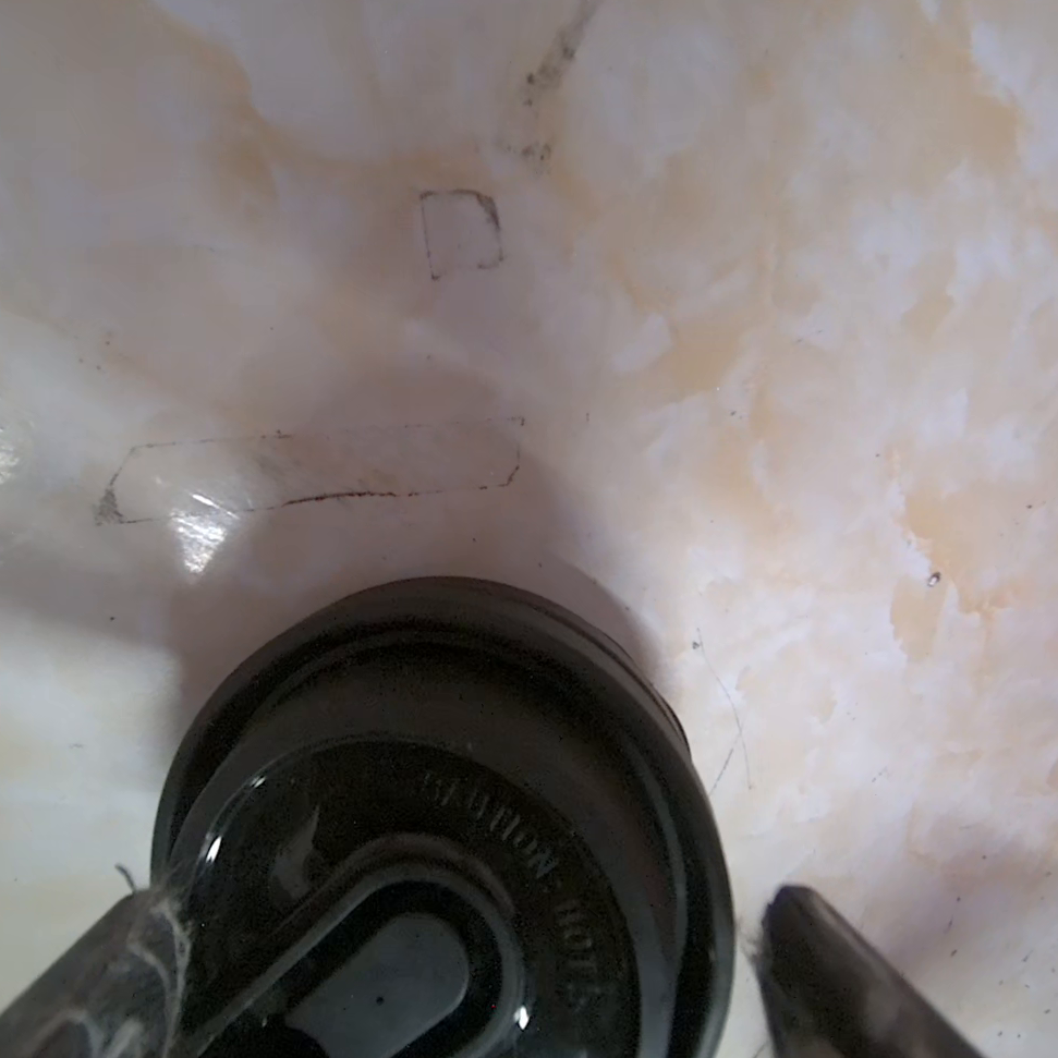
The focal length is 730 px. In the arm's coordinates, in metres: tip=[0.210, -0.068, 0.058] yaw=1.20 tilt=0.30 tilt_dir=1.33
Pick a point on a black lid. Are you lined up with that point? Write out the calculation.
Black lid: at (439, 844)
Spot straight below the gripper: (454, 944)
Error right in the picture ≈ -0.001 m
Error up in the picture ≈ 0.010 m
Picture right, in the arm's axes = (cos(yaw), sin(yaw)) = (cos(1.20), sin(1.20)) = (0.362, 0.932)
Picture up, in the arm's axes = (-sin(yaw), cos(yaw)) = (-0.932, 0.362)
Move = error right × picture right + error up × picture up = -0.001 × (0.362, 0.932) + 0.010 × (-0.932, 0.362) = (-0.010, 0.003) m
New position = tip + move = (0.210, -0.068) + (-0.010, 0.003) = (0.200, -0.065) m
Length of the move = √((-0.010)² + 0.003²) = 0.010 m
Lined up (within 0.02 m)? 0.010 < 0.02, so yes
